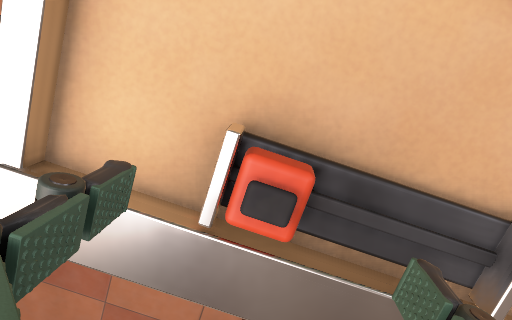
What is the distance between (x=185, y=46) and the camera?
0.792 feet

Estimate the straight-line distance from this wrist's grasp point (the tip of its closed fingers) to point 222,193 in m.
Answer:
0.068

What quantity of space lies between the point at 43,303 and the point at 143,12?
1375mm

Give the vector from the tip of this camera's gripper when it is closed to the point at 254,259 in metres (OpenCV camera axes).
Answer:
(-0.007, 0.036, 0.079)

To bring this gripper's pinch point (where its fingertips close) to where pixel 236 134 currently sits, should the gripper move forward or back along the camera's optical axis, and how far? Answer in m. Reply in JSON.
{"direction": "forward", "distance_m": 0.046}

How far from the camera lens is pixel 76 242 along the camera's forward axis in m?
0.127

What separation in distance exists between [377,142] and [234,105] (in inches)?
4.22

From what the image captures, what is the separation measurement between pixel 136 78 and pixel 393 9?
0.183 metres

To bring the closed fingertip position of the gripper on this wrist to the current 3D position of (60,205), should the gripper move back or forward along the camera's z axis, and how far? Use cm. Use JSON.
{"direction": "back", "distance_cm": 5.5}

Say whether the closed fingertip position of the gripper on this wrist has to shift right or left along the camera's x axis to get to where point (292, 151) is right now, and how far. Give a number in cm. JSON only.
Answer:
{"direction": "right", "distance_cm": 2.0}

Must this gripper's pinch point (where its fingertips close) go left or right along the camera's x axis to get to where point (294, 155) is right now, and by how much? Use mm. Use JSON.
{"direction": "right", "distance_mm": 22}

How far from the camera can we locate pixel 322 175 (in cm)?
24.6

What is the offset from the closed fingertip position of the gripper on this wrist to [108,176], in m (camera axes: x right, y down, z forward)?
(-0.067, -0.029, -0.026)

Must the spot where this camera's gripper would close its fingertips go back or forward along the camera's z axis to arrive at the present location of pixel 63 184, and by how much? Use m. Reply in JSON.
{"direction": "back", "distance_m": 0.045}

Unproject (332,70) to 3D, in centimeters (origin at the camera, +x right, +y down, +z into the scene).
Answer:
(5.3, -6.2, 23.8)

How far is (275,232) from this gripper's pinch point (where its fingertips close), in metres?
0.056

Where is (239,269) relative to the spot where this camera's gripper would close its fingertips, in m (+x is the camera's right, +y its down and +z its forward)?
(-0.018, 0.044, 0.082)

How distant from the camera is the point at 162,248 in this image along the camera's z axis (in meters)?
0.251

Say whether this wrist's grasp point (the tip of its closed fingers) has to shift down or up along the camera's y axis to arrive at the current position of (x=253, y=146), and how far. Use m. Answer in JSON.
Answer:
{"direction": "up", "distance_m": 0.045}

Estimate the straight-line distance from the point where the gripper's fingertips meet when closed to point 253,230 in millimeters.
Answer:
58
